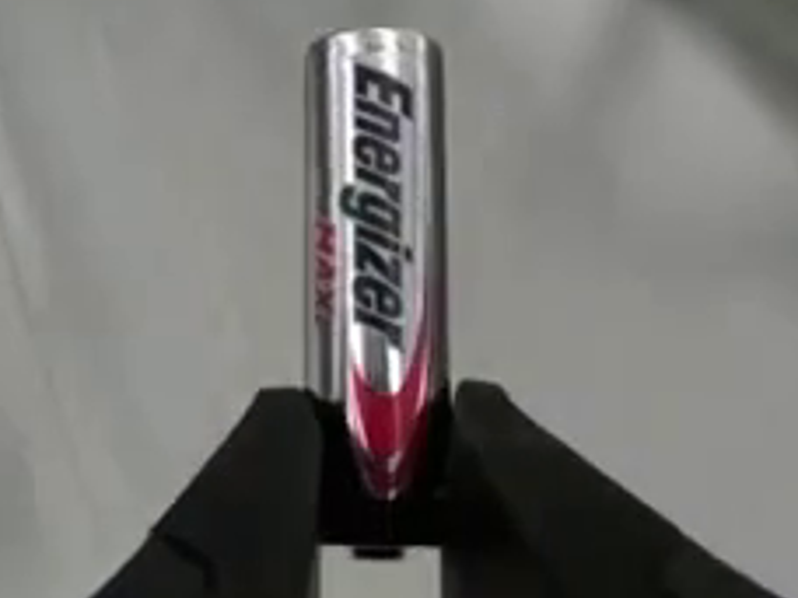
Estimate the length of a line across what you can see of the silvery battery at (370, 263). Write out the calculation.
Real size ≈ 1.3 cm
Endpoints: (311, 264), (444, 263)
Size in the image = √((444 − 311)² + (264 − 263)²) = 133 px
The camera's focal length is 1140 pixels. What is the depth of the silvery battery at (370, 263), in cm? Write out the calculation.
Distance from the camera = focal length × real size / size in the image = 1140 × 1.3 / 133 = 11.1 cm
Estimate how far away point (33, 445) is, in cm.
26.0
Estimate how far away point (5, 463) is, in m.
0.25
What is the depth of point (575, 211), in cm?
36.5
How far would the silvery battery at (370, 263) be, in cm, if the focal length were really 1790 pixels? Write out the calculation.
Distance from the camera = focal length × real size / size in the image = 1790 × 1.3 / 133 = 17.5 cm
